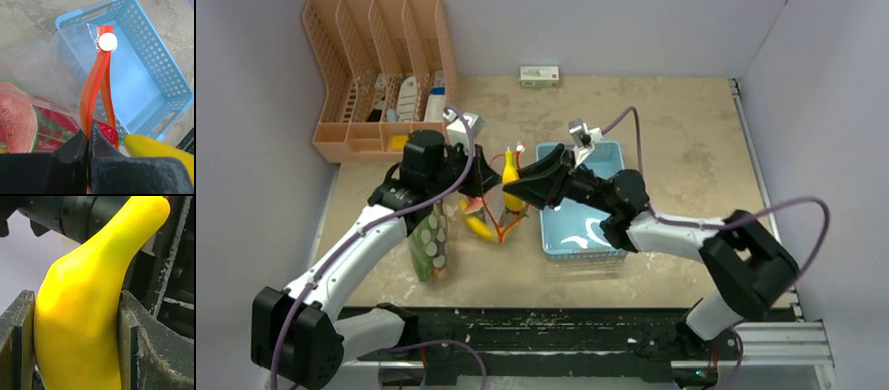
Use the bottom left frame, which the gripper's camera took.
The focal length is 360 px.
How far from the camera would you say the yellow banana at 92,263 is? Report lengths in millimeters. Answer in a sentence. From the viewpoint of this photo, the yellow banana at 92,263 is 123 mm away.
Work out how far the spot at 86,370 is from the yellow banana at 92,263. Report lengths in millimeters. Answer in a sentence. The real-world distance between the spot at 86,370 and the yellow banana at 92,263 is approximately 38 mm.
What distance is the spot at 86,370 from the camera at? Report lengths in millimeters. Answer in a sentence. The photo places the spot at 86,370 at a depth of 130 mm.
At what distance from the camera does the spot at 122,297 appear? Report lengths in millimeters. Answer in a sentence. From the viewpoint of this photo, the spot at 122,297 is 135 mm away.
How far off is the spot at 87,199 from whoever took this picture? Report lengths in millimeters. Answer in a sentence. The spot at 87,199 lies at roughly 218 mm from the camera.
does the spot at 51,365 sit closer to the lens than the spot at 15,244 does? Yes.
